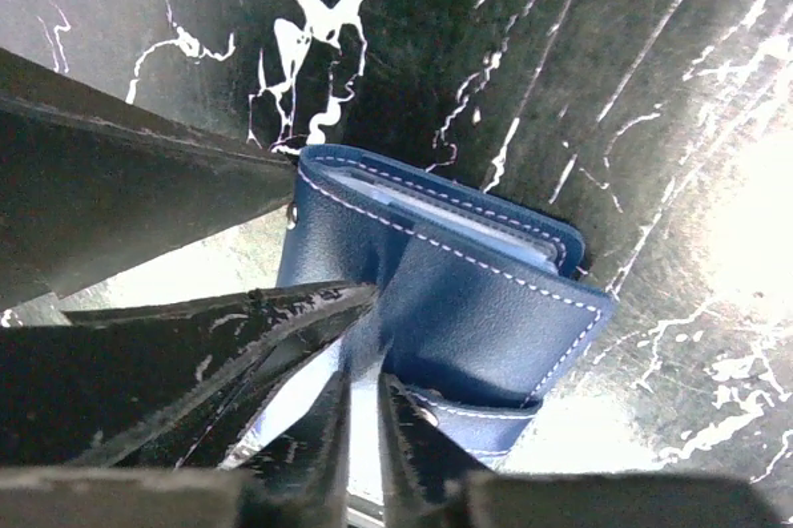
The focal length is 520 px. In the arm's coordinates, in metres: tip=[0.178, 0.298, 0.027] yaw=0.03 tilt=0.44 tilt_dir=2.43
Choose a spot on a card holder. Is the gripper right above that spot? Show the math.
Card holder: at (480, 319)
Spot straight below the gripper: (366, 387)
Gap right in the image ~ 0.030 m
Gap up in the image ~ 0.031 m
Image right, in the arm's axes = (cos(yaw), sin(yaw)) = (cos(0.03), sin(0.03)) = (1.000, 0.030)
Image up, in the arm's axes = (-sin(yaw), cos(yaw)) = (-0.030, 1.000)
Move = gap right * image right + gap up * image up = 0.030 * (1.000, 0.030) + 0.031 * (-0.030, 1.000) = (0.029, 0.032) m
New position = tip + move = (0.178, 0.298) + (0.029, 0.032) = (0.207, 0.330) m
Length of the move = sqrt(0.029**2 + 0.032**2) = 0.043 m
Lined up (within 0.02 m)? 0.043 >= 0.02, so no
